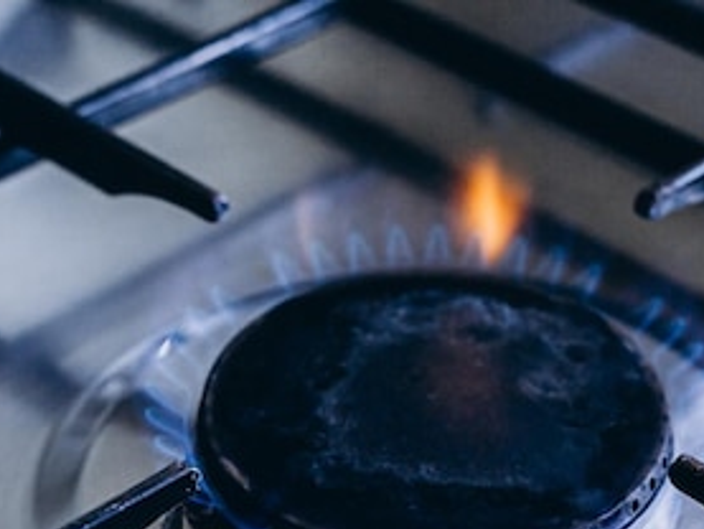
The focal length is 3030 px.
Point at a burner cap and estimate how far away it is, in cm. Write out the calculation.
Pixel: (435, 446)
Opposite edges: (196, 425), (664, 471)
Apparent span = sqrt((664 - 196)^2 + (471 - 425)^2) = 470 px
Physical span: about 7.4 cm
Depth = focal length * physical span / apparent span = 3030 * 7.4 / 470 = 47.7 cm
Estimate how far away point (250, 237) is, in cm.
56.0
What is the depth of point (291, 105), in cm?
60.0
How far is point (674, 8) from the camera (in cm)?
58.9
